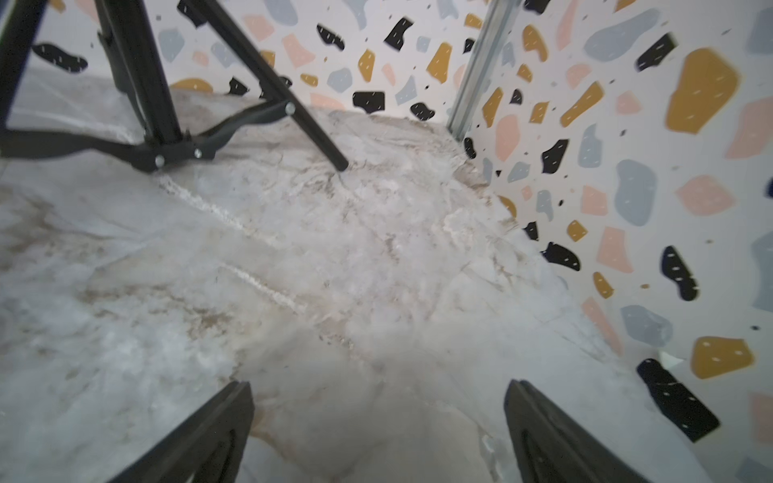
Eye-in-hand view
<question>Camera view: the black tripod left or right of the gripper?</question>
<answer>left</answer>
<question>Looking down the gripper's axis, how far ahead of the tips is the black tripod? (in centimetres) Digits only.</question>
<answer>15.3</answer>
